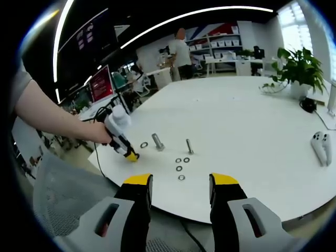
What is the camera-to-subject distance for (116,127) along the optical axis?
0.916 ft

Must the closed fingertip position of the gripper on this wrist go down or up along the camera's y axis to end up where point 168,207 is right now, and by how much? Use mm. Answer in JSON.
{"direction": "down", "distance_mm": 140}

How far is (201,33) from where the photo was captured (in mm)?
3565

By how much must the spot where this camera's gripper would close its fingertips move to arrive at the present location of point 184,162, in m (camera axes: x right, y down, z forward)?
(0.011, 0.054, 0.192)

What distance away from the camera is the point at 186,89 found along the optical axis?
0.885 m

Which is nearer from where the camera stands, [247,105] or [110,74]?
[247,105]

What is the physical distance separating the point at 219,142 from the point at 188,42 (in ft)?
17.795

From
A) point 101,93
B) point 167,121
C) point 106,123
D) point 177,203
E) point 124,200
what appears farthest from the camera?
point 101,93

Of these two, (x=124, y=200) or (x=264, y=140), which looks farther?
(x=264, y=140)

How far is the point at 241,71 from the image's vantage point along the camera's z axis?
214.5 centimetres

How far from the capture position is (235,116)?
1.408 ft

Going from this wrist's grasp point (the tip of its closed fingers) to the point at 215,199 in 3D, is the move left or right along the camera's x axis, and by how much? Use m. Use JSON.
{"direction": "right", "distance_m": 0.018}

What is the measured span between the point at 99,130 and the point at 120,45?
500.8cm

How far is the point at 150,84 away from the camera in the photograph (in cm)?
378.6

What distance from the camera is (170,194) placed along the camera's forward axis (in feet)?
0.804

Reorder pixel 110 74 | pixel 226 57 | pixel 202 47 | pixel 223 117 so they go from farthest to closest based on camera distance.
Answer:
pixel 202 47 → pixel 226 57 → pixel 110 74 → pixel 223 117

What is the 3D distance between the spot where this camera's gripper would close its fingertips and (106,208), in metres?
0.100

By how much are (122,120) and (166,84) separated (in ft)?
11.017

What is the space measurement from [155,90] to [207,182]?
396.0 centimetres

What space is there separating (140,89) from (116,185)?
2.574 meters

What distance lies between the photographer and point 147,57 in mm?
4710

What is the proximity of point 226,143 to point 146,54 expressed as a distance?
5.862 m

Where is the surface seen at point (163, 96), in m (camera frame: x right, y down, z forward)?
(-0.108, -0.250, 0.902)

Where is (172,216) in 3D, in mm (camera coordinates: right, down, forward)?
(-10, 217, 202)

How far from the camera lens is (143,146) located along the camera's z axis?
1.421 feet

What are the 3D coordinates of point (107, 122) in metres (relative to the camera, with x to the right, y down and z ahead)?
(-0.195, -0.012, 0.270)

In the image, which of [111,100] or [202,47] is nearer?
[111,100]
